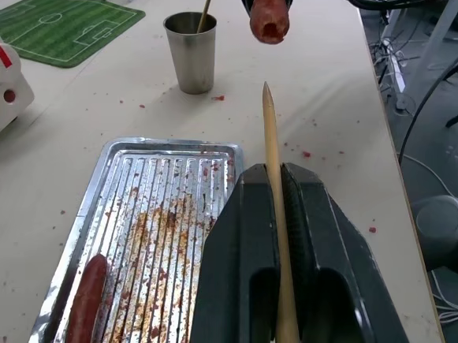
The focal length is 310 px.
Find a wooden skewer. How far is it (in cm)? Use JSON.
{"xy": [269, 133], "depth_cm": 11.1}
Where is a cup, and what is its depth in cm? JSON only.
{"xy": [190, 52], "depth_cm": 34.3}
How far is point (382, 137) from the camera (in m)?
0.343
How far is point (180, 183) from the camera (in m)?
0.281
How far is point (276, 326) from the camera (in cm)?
6.4
